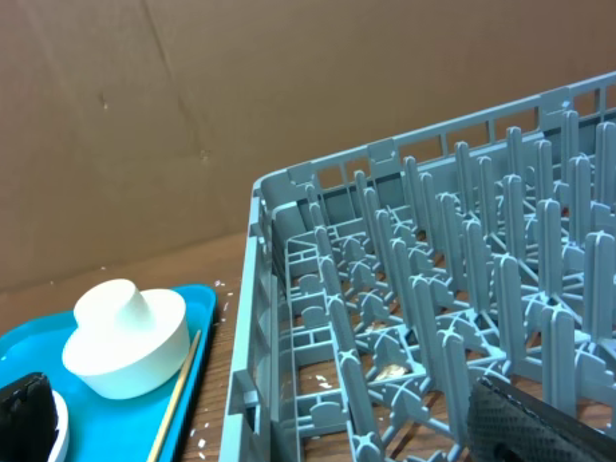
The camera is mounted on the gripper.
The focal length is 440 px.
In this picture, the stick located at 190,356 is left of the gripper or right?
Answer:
left
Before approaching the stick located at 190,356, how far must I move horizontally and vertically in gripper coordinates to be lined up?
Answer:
left by 6.5 centimeters, down by 19.4 centimeters
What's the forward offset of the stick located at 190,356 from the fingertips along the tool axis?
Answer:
about 24.7 centimeters
